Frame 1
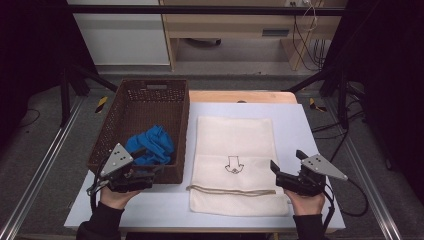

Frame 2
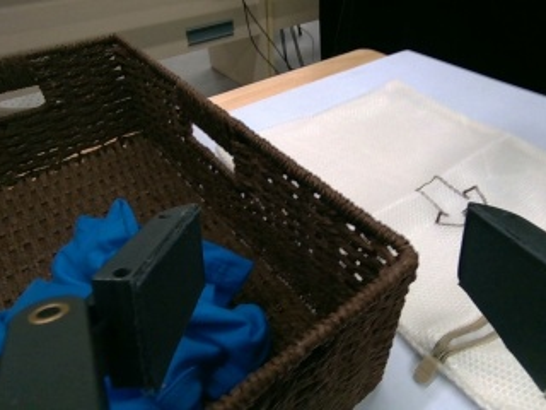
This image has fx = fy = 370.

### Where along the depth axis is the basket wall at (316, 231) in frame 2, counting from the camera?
0.212 m

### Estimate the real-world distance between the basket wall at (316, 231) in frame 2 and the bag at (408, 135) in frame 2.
0.275 m

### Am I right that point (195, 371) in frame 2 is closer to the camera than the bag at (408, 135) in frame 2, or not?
yes

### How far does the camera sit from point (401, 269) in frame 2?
0.149 m

